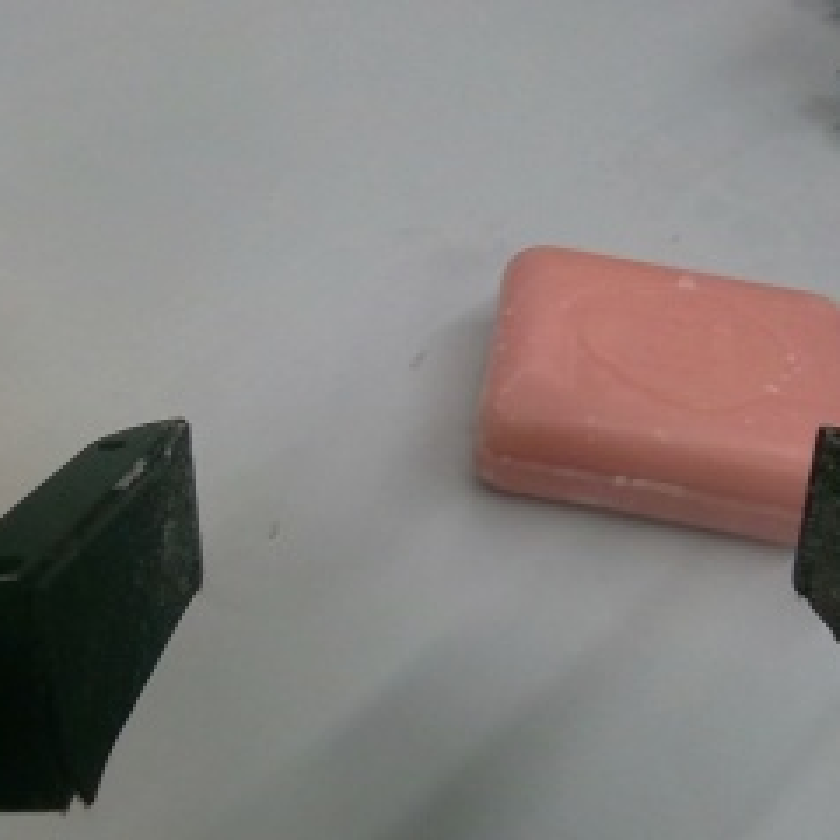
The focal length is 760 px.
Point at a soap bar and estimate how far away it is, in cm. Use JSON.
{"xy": [673, 376], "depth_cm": 14.9}
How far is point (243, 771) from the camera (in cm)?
12.9
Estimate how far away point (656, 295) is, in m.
0.160
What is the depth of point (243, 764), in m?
0.130
